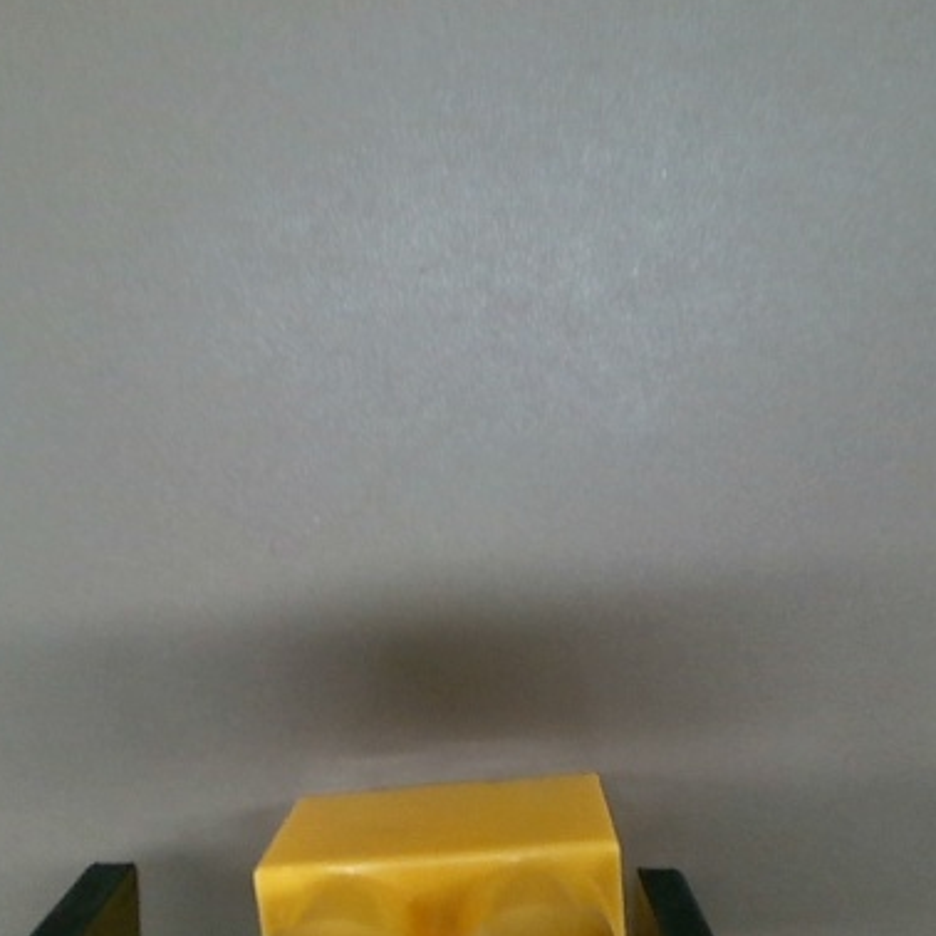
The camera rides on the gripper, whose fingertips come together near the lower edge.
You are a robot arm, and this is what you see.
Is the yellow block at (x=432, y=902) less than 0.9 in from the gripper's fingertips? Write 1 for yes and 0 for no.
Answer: 1
